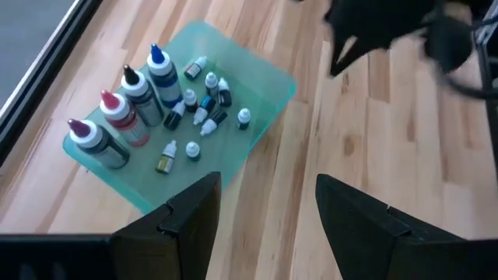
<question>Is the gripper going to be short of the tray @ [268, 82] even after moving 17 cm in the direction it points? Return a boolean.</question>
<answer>True</answer>
